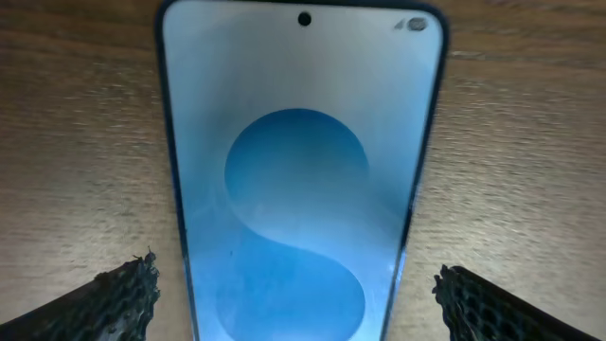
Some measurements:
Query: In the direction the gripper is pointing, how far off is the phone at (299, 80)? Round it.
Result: Looks like 2 centimetres.
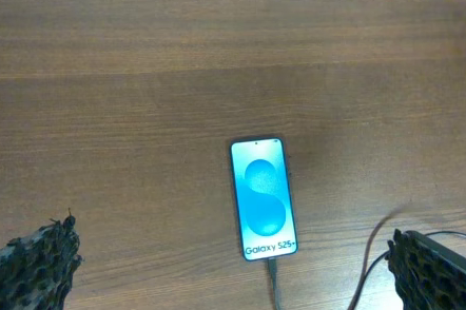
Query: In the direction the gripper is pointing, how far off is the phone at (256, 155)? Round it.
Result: Looks like 34 centimetres.
